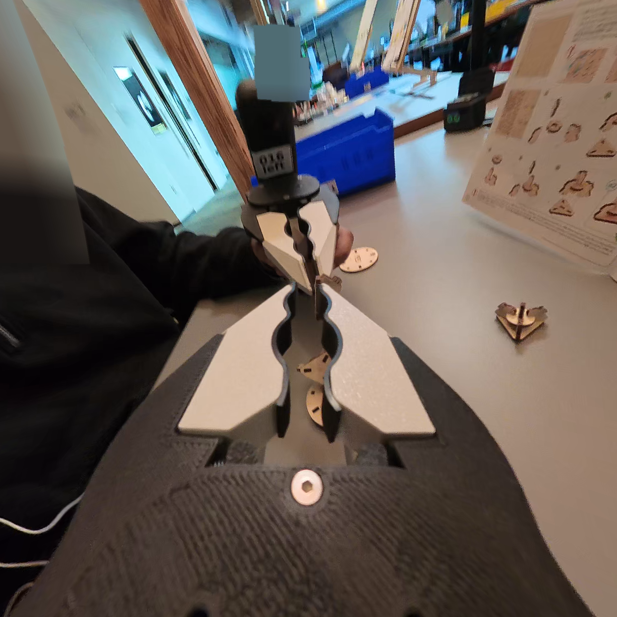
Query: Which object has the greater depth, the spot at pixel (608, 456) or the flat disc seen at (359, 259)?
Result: The flat disc seen at (359, 259)
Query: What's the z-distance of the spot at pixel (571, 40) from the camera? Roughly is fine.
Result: 21 centimeters
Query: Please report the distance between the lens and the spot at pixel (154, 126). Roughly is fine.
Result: 395 centimeters
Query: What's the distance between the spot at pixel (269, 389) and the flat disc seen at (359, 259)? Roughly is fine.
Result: 30 centimeters
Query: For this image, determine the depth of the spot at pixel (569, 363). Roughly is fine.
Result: 17 centimeters
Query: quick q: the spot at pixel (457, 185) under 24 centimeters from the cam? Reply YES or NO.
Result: NO
